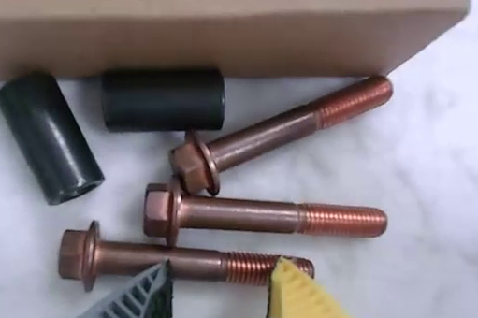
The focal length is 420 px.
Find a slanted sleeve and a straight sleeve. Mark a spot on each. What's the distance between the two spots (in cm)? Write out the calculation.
Slanted sleeve: at (49, 139), depth ≈ 15.7 cm
Straight sleeve: at (165, 98), depth ≈ 16.0 cm
Offset in the image plane ≈ 4.6 cm
Depth offset = 16.0 - 15.7 = 0.3 cm
Straight-line distance = √(offset in the image plane² + depth offset²) = √(4.6² + 0.3²) = 4.6 cm
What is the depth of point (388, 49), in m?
0.165
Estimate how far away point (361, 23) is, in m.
0.141
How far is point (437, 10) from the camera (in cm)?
13.6
